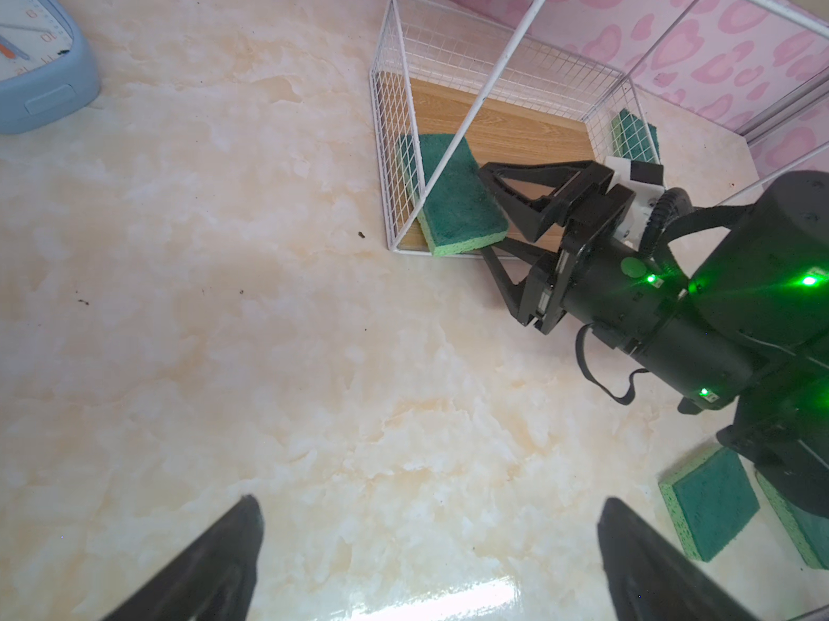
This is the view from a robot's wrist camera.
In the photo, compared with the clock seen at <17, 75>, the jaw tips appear lower.
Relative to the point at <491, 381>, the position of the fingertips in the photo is lower.
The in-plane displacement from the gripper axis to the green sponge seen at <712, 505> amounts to 29.3 cm right and 24.4 cm down.
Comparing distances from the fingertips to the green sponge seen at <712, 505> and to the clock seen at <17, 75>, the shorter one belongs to the clock.
